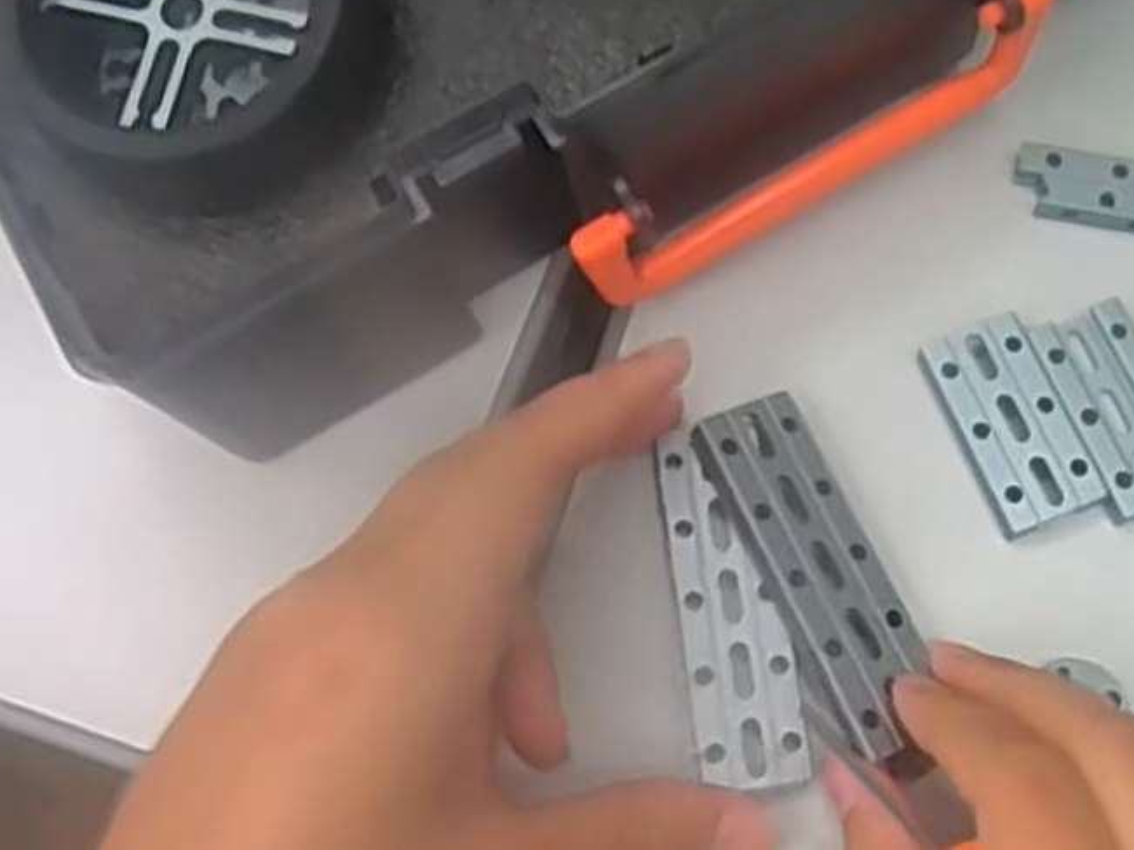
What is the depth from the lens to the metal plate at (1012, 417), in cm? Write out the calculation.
Edges: (967, 331), (1059, 515)
Actual size across the line of sight ≈ 4.7 cm
Size in the image = √((1059 - 967)² + (515 - 331)²) = 206 px
Focal length ≈ 1290 px
Distance from the camera = focal length · actual size / size in the image = 1290 · 4.7 / 206 = 29.4 cm
